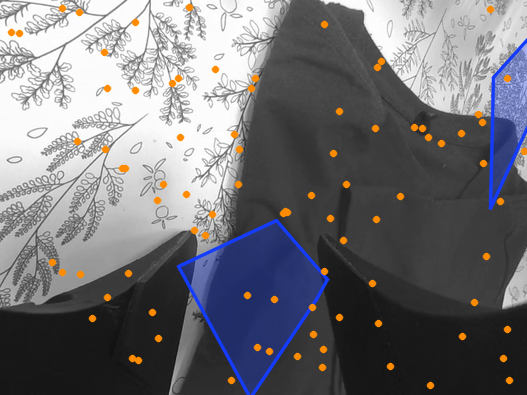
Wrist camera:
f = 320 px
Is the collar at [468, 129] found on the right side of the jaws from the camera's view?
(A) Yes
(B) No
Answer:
(A)
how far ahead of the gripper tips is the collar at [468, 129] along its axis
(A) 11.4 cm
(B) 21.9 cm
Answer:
(A)
